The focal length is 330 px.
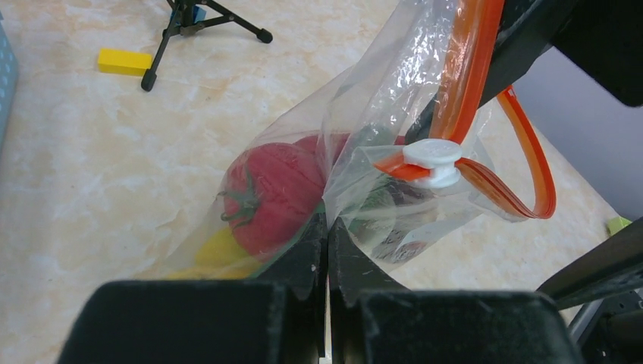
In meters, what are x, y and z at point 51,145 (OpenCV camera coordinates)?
(-0.249, -0.033, 0.292)

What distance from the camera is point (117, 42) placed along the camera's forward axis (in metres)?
0.379

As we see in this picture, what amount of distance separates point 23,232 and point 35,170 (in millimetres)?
57

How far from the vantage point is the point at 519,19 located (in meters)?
0.095

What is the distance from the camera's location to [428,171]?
9.2 cm

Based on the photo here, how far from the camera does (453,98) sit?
0.327ft

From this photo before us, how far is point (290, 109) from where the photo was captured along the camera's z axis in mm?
412

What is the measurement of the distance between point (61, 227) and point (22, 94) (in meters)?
0.149

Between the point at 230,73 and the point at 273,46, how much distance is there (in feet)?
0.308

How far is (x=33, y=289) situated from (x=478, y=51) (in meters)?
0.315

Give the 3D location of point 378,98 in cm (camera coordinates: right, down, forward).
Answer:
(1.7, -2.8, 10.8)

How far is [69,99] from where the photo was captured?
32.1 centimetres

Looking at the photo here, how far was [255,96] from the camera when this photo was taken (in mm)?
411

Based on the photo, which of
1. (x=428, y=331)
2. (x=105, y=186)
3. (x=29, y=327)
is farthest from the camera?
(x=105, y=186)

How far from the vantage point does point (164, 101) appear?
1.181 ft

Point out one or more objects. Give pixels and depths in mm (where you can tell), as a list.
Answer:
- yellow banana (220, 249)
- tripod (187, 17): 395 mm
- red tomato (272, 189)
- white slider (432, 161): 89 mm
- clear zip-top bag (379, 90)

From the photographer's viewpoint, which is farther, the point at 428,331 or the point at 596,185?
the point at 596,185

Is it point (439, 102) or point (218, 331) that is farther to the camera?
point (439, 102)
